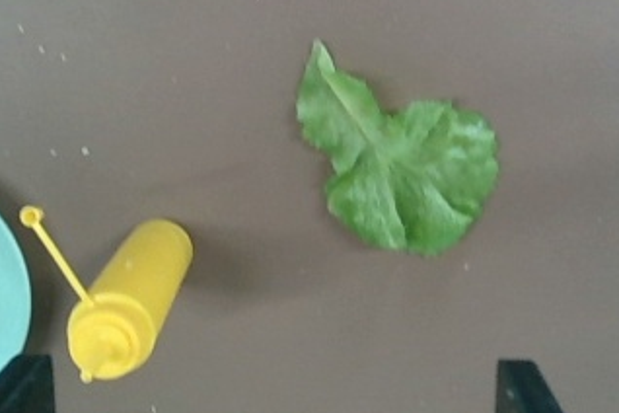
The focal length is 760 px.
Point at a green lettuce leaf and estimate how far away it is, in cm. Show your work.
Pixel: (415, 168)
Edge pixels: (300, 122), (482, 205)
Apparent size = sqrt((482 - 300)^2 + (205 - 122)^2) = 200 px
Physical size: about 14.4 cm
Depth = focal length * physical size / apparent size = 760 * 14.4 / 200 = 54.7 cm
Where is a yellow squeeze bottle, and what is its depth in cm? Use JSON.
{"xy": [117, 322], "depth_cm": 39.6}
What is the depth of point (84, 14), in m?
0.519
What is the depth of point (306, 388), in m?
0.564
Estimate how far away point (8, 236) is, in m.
0.517
